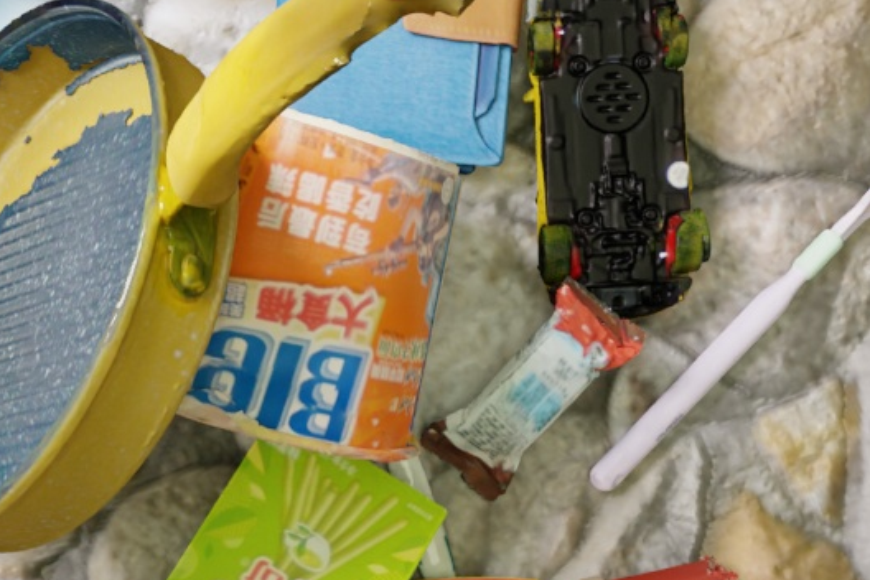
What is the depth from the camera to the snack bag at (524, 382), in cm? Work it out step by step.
Opposite edges: (608, 310), (456, 470)
Actual size parallel to the image plane ≈ 9.3 cm
Size in the image = √((608 − 456)² + (470 − 310)²) = 221 px
Focal length ≈ 1510 px
Distance = focal length × actual size / size in the image = 1510 × 9.3 / 221 = 63.5 cm
